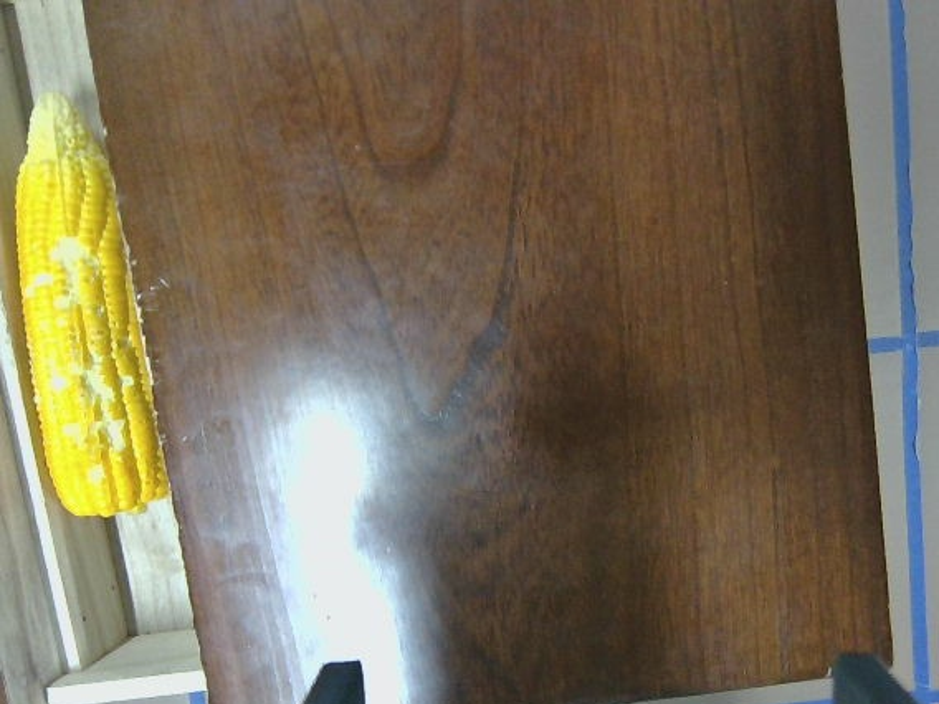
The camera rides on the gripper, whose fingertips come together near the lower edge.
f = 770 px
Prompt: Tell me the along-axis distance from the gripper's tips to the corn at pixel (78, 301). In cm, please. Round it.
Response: 17 centimetres

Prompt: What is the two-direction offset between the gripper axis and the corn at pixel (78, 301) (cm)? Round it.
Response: left by 20 centimetres, up by 8 centimetres

